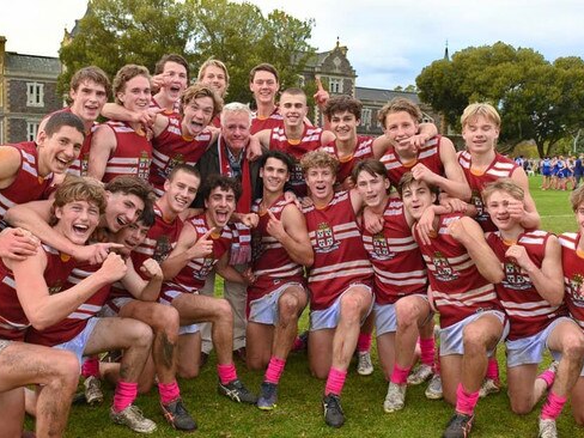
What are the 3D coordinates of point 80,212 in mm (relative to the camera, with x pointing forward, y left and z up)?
(4102, 1419, 44)

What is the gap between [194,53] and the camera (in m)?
43.1

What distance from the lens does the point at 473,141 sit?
18.2 ft

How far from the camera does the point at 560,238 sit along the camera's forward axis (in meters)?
4.98

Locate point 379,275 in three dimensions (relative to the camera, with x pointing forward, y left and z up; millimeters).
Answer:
(5884, -821, -533)

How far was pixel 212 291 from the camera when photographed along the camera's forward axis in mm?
6780

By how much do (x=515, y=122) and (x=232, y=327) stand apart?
55.7m

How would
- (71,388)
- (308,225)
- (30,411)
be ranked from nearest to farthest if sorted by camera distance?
(71,388) → (30,411) → (308,225)

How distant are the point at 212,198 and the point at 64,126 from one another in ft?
5.77

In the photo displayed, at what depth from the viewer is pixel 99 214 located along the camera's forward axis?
4.28 metres

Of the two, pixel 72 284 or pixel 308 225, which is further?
pixel 308 225

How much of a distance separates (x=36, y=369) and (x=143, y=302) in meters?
1.31

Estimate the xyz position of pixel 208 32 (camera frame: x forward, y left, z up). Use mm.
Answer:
(43167, 5814, 13003)

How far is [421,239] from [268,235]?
1.61m

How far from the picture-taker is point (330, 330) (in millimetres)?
5939

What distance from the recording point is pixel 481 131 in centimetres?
547

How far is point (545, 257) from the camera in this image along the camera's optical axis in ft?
16.0

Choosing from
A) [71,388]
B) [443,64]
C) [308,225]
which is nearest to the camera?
[71,388]

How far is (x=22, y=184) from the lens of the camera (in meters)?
4.15

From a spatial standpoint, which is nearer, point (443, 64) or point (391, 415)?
point (391, 415)

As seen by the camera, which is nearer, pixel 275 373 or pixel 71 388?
pixel 71 388

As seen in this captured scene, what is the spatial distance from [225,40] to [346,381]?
39238mm

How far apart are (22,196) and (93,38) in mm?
40869
